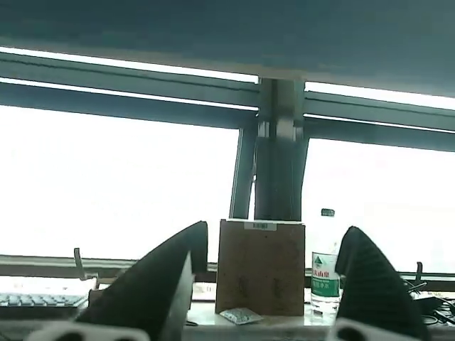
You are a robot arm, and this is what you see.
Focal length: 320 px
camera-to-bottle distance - 67.4 cm
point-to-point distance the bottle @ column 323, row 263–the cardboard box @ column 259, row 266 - 14.4 cm
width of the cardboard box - 17.2 cm
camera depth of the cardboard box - 63.2 cm
